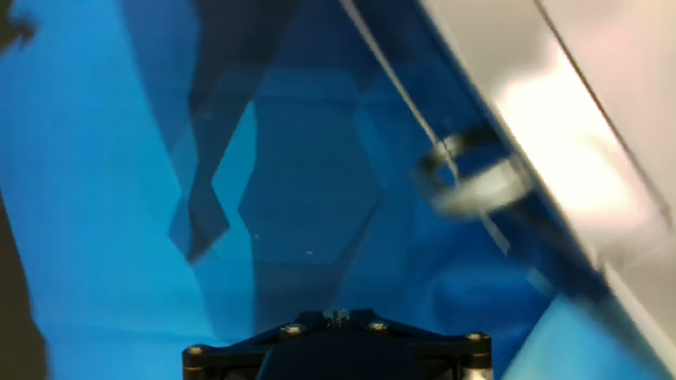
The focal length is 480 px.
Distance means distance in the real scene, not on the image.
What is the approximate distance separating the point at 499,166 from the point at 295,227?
0.869 ft

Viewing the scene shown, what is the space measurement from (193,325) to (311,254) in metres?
0.13

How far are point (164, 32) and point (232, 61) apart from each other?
0.200 ft

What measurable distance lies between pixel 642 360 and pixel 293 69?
37.2cm

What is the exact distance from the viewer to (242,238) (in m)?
0.42

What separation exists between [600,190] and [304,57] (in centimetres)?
29.8

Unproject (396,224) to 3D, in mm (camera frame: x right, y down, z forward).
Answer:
(47, 24, 408)

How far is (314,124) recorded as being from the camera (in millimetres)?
398

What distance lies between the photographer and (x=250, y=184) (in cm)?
41.0

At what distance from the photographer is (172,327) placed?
434mm

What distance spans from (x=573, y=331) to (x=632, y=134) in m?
0.32

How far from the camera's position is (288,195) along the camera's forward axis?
0.41m

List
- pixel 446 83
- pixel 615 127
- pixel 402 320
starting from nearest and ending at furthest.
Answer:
pixel 615 127 < pixel 446 83 < pixel 402 320

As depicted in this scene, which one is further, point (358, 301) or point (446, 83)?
point (358, 301)

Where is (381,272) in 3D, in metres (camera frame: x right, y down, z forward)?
(0.035, 0.066, 0.416)

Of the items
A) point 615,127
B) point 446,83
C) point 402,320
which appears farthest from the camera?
point 402,320

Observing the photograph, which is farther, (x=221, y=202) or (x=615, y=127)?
(x=221, y=202)

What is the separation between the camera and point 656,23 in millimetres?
124

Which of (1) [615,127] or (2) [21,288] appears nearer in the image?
(1) [615,127]

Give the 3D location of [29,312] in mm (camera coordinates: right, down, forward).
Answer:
(-288, 107, 439)

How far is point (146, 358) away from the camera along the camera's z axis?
440mm

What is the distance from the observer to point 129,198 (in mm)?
418

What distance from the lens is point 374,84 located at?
1.280 feet
